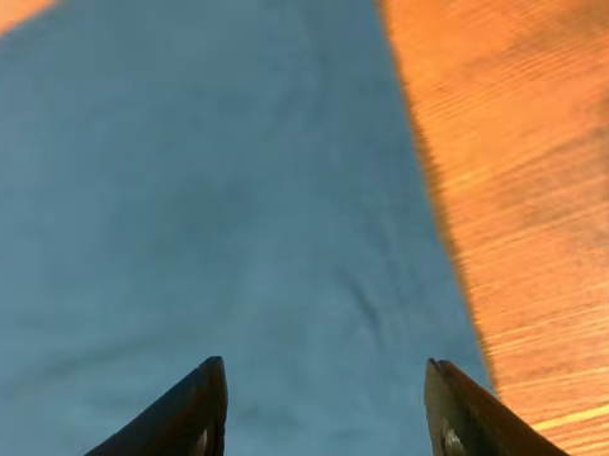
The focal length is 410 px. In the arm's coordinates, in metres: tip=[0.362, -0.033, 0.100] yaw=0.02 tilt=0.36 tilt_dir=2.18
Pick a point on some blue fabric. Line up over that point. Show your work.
Blue fabric: at (187, 190)
Spot straight below the gripper: (383, 267)
Error right in the picture: about -0.108 m
Error up in the picture: about 0.036 m
Picture right, in the arm's axes = (cos(yaw), sin(yaw)) = (cos(0.02), sin(0.02)) = (1.000, 0.020)
Picture up, in the arm's axes = (-sin(yaw), cos(yaw)) = (-0.020, 1.000)
Move = error right * picture right + error up * picture up = -0.108 * (1.000, 0.020) + 0.036 * (-0.020, 1.000) = (-0.109, 0.034) m
New position = tip + move = (0.362, -0.033) + (-0.109, 0.034) = (0.253, 0.001) m
Length of the move = sqrt((-0.109)^2 + 0.034^2) = 0.114 m
Lined up before the move (within 0.02 m)? 0.114 >= 0.02, so no
